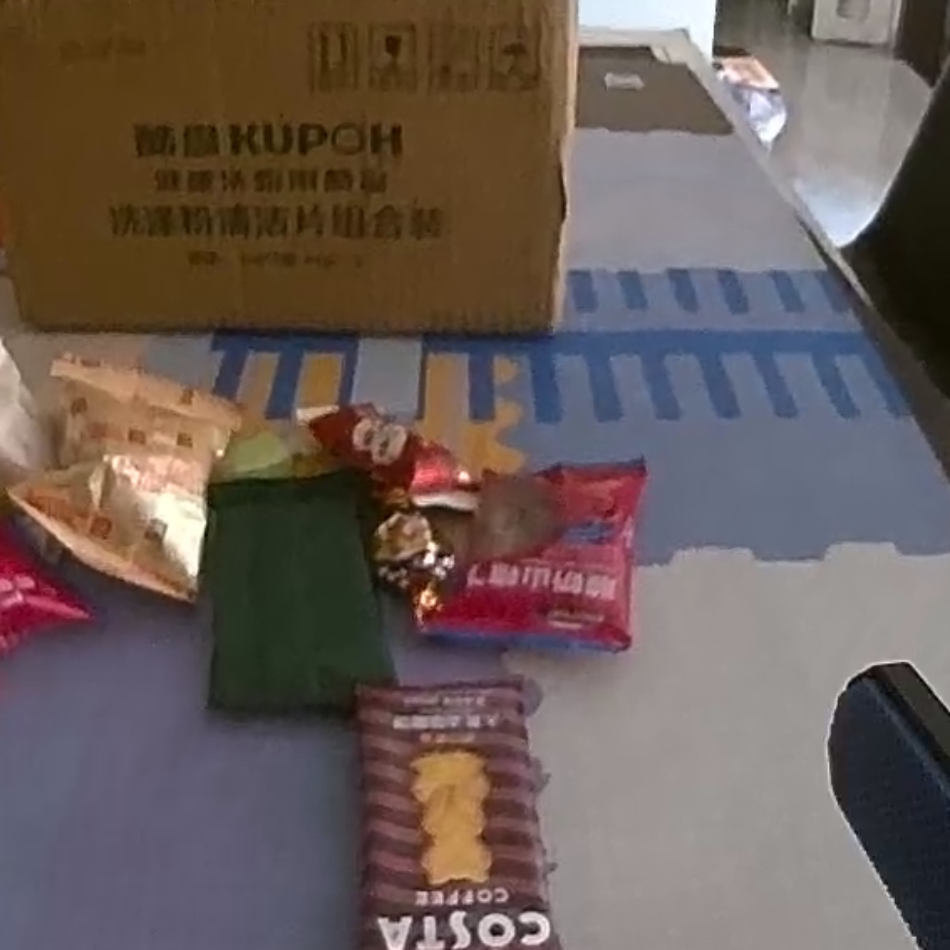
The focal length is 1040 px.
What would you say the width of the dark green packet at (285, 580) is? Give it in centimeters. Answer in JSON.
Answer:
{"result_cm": 5}
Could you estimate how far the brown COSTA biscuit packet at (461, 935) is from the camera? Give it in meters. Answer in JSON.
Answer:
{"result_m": 0.20}
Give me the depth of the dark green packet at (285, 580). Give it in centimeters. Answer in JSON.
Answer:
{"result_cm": 30}
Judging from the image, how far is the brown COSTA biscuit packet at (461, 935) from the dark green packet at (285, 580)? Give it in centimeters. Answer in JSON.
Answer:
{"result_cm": 12}
